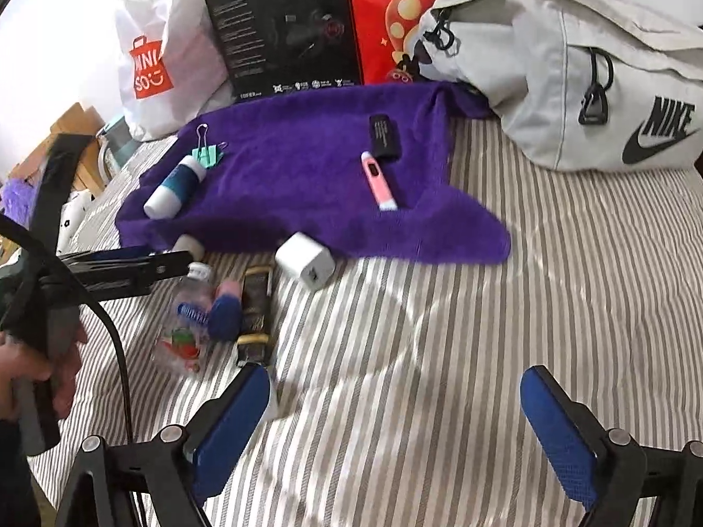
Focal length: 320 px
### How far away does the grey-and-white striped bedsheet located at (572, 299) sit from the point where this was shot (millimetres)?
Approximately 195mm

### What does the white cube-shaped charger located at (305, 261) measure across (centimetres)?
Approximately 4.0cm

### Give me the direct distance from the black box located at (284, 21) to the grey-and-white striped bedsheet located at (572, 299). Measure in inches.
Approximately 17.4in

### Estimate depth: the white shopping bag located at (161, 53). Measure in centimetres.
Approximately 26.9cm

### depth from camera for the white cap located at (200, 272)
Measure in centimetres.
Approximately 20.5cm

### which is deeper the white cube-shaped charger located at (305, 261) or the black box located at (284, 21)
The black box

